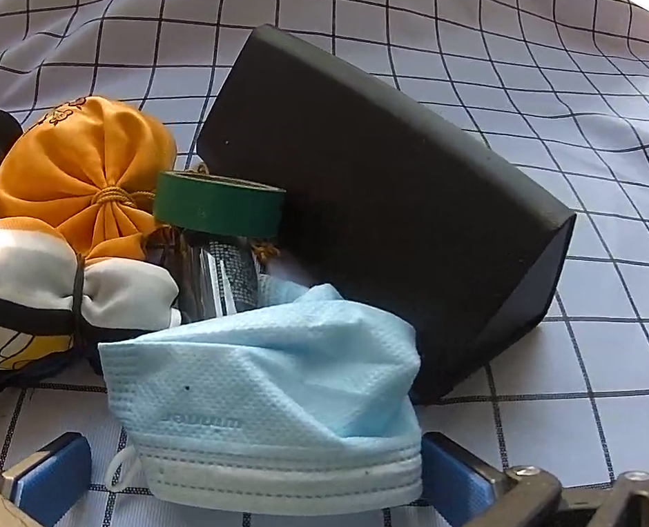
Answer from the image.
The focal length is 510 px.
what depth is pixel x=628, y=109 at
It's 332 millimeters away.

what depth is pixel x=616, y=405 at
It's 169 millimeters away.

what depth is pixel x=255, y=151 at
It's 220 millimeters away.

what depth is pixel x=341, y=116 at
It's 189 millimeters away.

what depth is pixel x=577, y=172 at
It's 278 millimeters away.

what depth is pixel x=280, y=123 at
It's 211 millimeters away.

